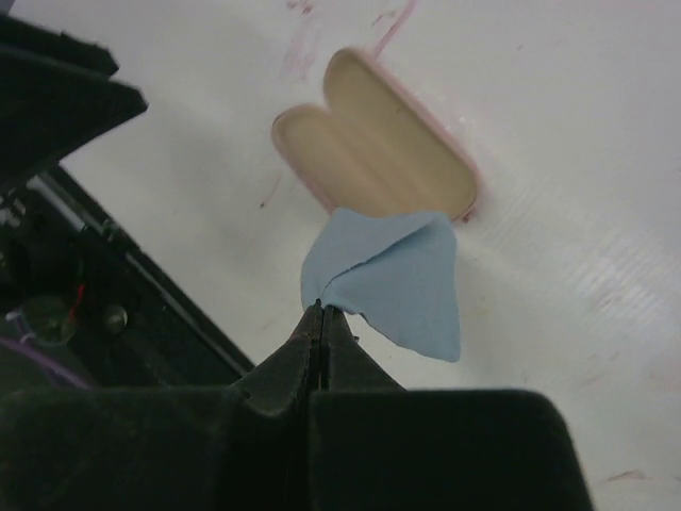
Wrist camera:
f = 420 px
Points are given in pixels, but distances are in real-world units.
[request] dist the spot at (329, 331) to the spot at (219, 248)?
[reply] 311 mm.
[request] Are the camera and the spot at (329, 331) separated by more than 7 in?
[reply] No.
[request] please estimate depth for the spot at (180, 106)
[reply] 405 mm.
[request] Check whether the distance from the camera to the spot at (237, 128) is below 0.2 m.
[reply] No.
